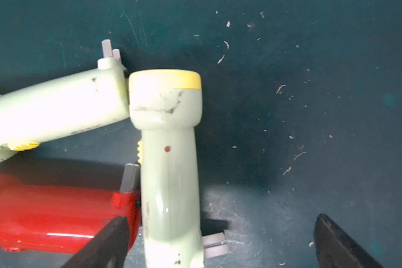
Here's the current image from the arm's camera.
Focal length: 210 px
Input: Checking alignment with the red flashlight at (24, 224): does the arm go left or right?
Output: left
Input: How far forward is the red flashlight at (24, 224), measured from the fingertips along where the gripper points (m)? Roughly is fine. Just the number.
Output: 0.02
